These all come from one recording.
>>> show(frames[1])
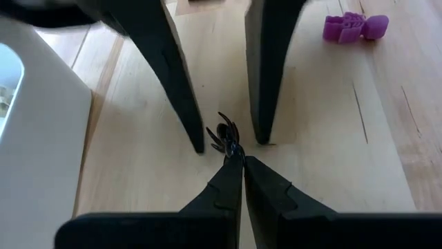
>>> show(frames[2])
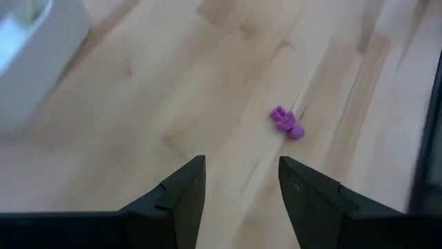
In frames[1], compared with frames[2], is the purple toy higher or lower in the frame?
higher

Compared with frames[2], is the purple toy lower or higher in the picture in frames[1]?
higher

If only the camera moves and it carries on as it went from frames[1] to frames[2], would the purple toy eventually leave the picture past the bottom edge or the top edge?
the bottom edge

